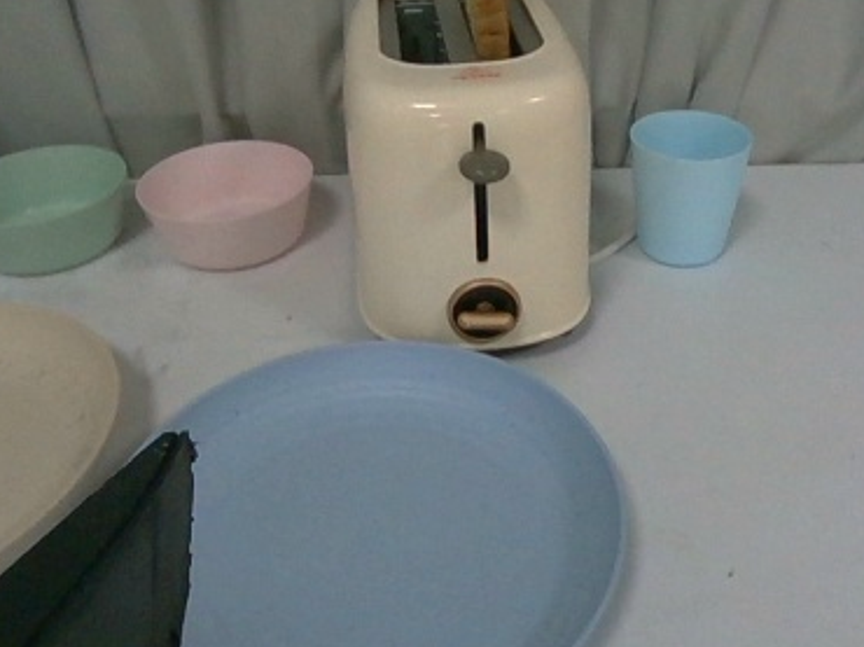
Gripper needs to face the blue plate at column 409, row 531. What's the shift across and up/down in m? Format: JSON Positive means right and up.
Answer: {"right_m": -0.032, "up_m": -0.264}
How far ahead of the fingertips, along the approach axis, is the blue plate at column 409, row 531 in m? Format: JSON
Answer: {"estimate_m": 0.223}
